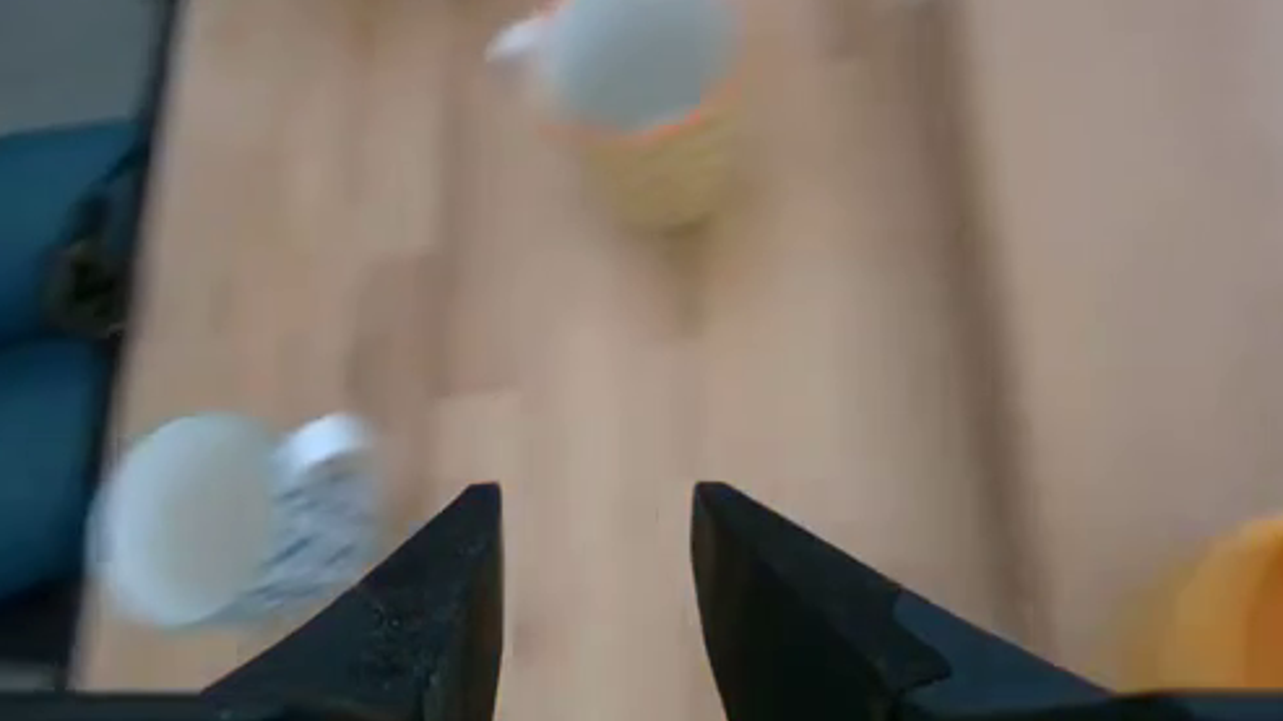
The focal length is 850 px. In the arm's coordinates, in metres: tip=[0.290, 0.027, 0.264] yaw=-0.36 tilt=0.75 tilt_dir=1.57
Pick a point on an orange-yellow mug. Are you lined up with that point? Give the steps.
Orange-yellow mug: at (623, 53)
Where the gripper would land, going straight down: (754, 620)
Error right in the image ≈ -0.031 m
Error up in the image ≈ 0.232 m
Image right, in the arm's axes = (cos(yaw), sin(yaw)) = (cos(-0.36), sin(-0.36)) = (0.936, -0.352)
Image up, in the arm's axes = (-sin(yaw), cos(yaw)) = (0.352, 0.936)
Move = error right · image right + error up · image up = -0.031 · (0.936, -0.352) + 0.232 · (0.352, 0.936) = (0.053, 0.228) m
New position = tip + move = (0.290, 0.027) + (0.053, 0.228) = (0.343, 0.255) m
Length of the move = √(0.053² + 0.228²) = 0.234 m
Lined up (within 0.02 m)? 0.234 ≥ 0.02, so no
